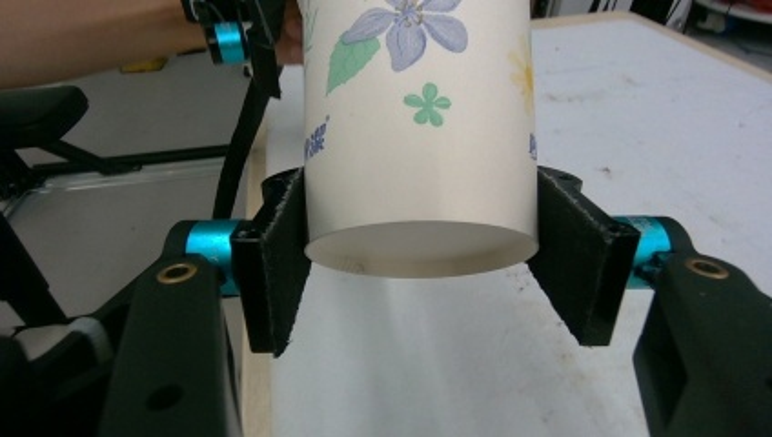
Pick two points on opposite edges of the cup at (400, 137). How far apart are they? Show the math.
Actual size ≈ 5.4 cm
Edges: (307, 140), (532, 134)
Size in the image = √((532 − 307)² + (140 − 134)²) = 225 px
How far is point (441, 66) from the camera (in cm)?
8.3
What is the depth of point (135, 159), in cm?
141.8
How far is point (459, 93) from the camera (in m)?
0.083
